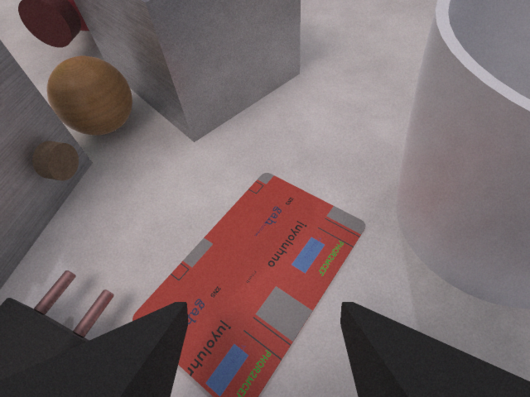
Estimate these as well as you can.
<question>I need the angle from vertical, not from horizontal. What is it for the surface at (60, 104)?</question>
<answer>approximately 26°</answer>
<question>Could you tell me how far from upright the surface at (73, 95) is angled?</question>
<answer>approximately 39°</answer>
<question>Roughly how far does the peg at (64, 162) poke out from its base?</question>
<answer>approximately 0.8 cm</answer>
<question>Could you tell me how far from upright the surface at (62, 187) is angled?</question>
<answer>approximately 0°</answer>
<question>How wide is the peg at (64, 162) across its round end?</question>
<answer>approximately 1.7 cm</answer>
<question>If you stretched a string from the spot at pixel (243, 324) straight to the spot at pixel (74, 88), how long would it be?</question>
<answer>approximately 13.1 cm</answer>
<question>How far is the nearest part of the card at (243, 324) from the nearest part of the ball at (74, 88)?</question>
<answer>approximately 7.9 cm</answer>
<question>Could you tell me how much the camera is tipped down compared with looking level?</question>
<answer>approximately 54°</answer>
